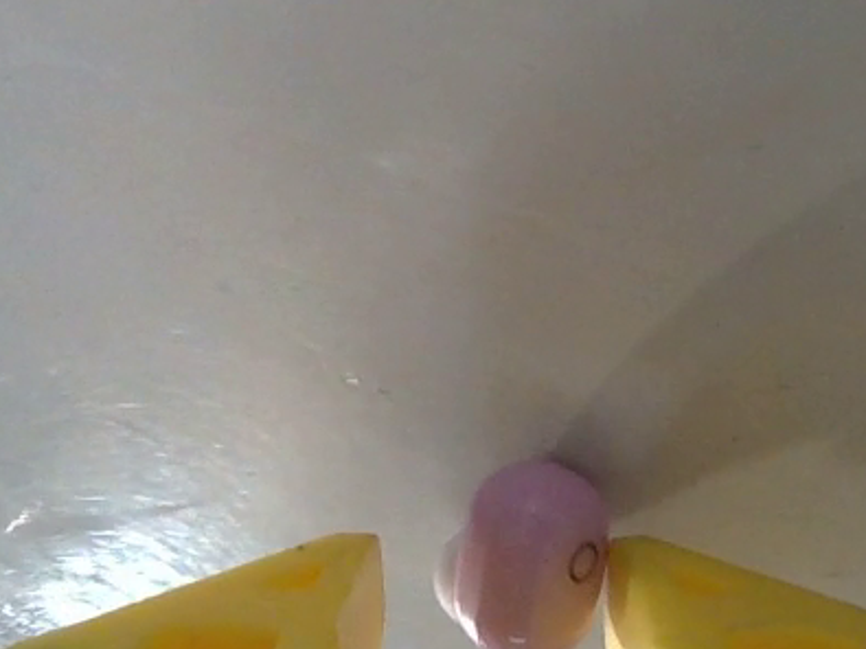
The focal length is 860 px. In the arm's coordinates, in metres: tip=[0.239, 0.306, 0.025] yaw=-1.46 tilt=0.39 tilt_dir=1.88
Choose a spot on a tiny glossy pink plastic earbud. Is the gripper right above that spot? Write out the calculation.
Tiny glossy pink plastic earbud: at (518, 579)
Spot straight below the gripper: (494, 576)
Gap right in the image ≈ 0.003 m
Gap up in the image ≈ 0.004 m
Image right, in the arm's axes = (cos(yaw), sin(yaw)) = (cos(-1.46), sin(-1.46)) = (0.111, -0.994)
Image up, in the arm's axes = (-sin(yaw), cos(yaw)) = (0.994, 0.111)
Move = gap right * image right + gap up * image up = 0.003 * (0.111, -0.994) + 0.004 * (0.994, 0.111) = (0.004, -0.003) m
Goal = tip + move = (0.239, 0.306) + (0.004, -0.003) = (0.243, 0.303) m
Length of the move = sqrt(0.004^2 + (-0.003)^2) = 0.005 m
Lined up (within 0.02 m)? 0.005 < 0.02, so yes
